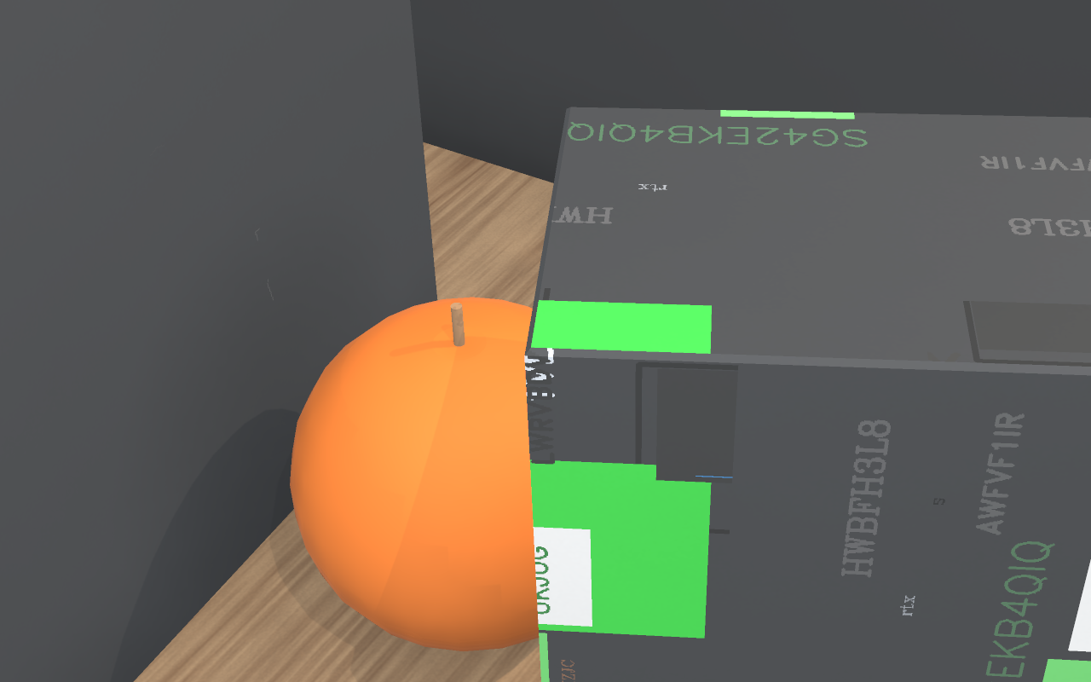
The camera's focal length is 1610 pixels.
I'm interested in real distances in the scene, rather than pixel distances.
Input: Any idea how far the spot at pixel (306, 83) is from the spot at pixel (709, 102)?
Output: The 3D distance between the spot at pixel (306, 83) and the spot at pixel (709, 102) comes to 172 mm.
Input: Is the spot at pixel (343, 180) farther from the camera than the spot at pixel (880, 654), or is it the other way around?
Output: Seen from the camera, of the spot at pixel (343, 180) and the spot at pixel (880, 654) the further one is the spot at pixel (343, 180).
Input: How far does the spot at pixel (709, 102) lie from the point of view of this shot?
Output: The camera's distance to the spot at pixel (709, 102) comes out to 510 mm.
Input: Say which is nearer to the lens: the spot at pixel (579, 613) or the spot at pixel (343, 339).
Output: Depth-wise, of the spot at pixel (579, 613) and the spot at pixel (343, 339), the nearer is the spot at pixel (579, 613).
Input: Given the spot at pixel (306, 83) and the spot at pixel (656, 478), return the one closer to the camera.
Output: When the spot at pixel (306, 83) and the spot at pixel (656, 478) are compared by distance to the camera, the closer is the spot at pixel (656, 478).
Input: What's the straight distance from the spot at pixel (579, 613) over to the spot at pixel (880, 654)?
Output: The distance from the spot at pixel (579, 613) to the spot at pixel (880, 654) is 46 mm.
